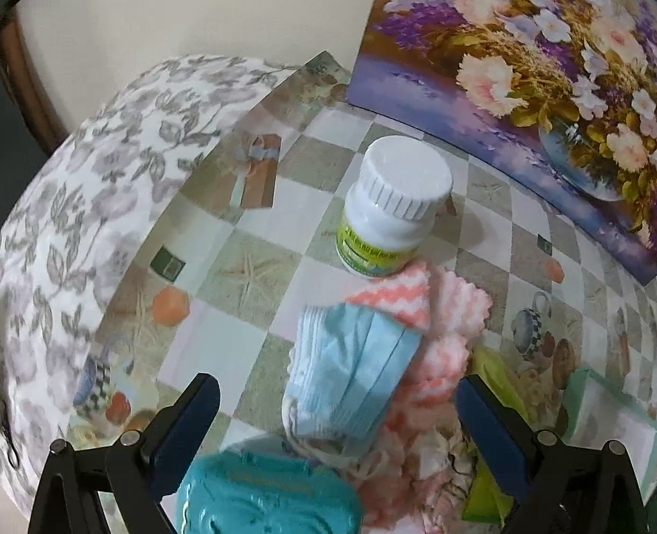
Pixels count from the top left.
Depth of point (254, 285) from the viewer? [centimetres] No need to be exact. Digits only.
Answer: 21
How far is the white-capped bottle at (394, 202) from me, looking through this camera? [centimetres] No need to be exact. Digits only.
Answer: 14
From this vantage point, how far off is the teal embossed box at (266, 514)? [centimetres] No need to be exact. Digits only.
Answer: 8
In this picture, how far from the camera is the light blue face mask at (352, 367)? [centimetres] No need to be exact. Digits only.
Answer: 16
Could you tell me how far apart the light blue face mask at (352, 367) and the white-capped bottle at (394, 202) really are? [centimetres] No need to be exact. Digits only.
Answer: 9
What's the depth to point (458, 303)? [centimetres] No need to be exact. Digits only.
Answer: 22
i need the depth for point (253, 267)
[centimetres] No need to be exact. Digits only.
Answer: 22
